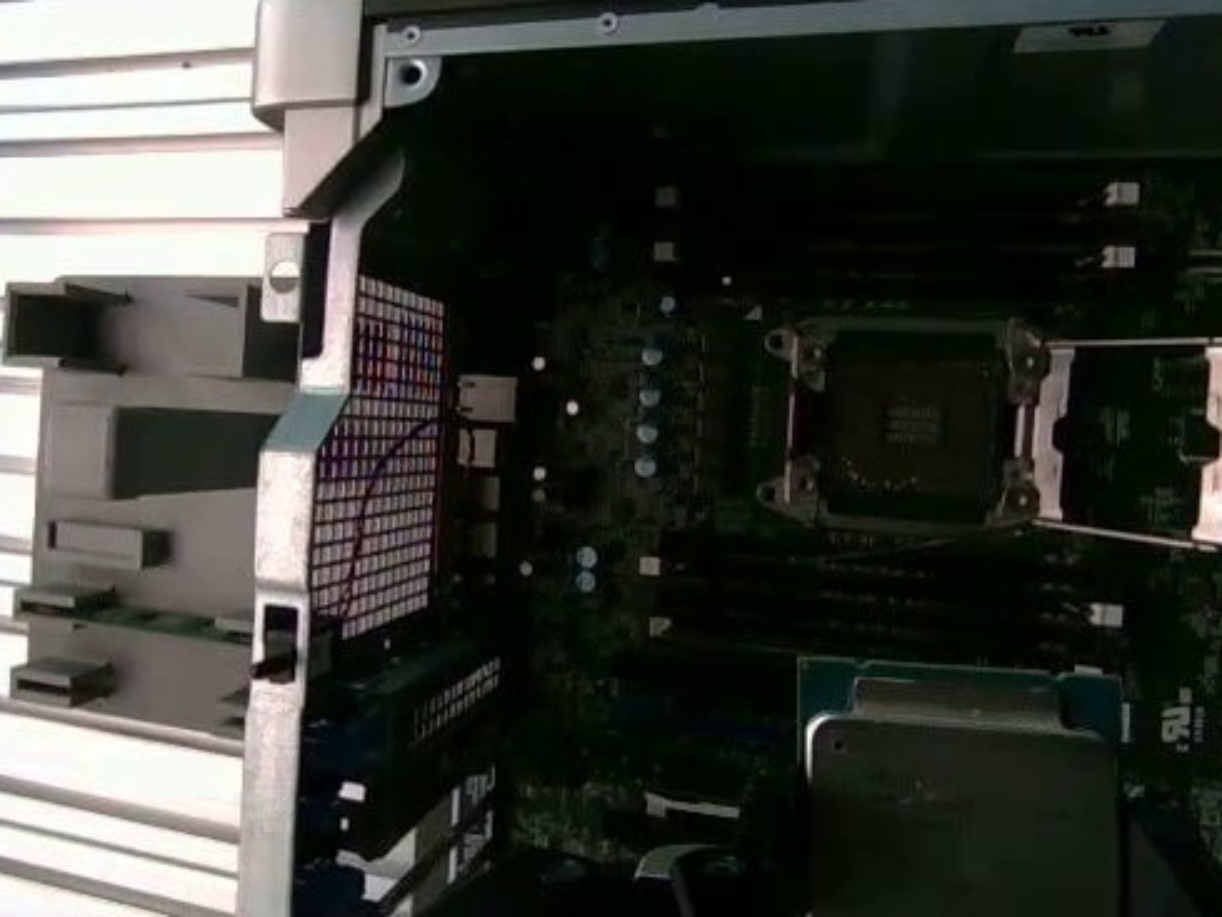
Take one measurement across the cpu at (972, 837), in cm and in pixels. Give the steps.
Real size ≈ 4.1 cm
Endpoints: (808, 837), (1118, 837)
Size in pixels = 1118 - 808 = 310 px
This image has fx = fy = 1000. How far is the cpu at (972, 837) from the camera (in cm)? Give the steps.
Distance = focal length × real size / size in pixels = 1000 × 4.1 / 310 = 13.2 cm
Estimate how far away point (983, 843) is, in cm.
13.7
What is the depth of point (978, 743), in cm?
14.0
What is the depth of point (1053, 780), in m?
0.136
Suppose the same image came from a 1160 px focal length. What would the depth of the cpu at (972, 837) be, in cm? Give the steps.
Distance = focal length × real size / size in pixels = 1160 × 4.1 / 310 = 15.3 cm
